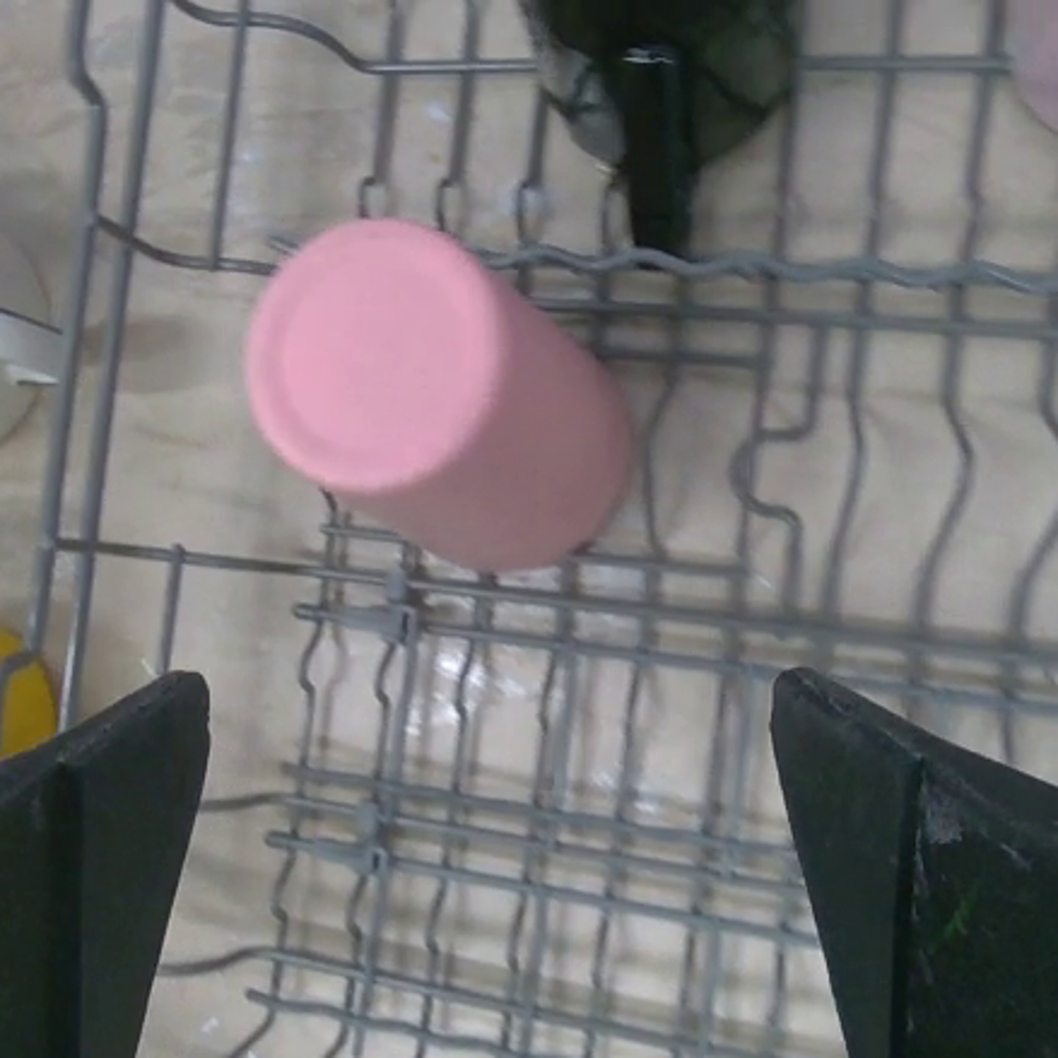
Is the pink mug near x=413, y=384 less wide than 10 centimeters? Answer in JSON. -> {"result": true}
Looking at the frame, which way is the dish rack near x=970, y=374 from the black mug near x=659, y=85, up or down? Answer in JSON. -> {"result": "down"}
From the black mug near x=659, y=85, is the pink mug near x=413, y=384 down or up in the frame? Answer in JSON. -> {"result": "down"}
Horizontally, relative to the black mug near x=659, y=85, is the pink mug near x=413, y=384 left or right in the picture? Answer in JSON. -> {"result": "left"}
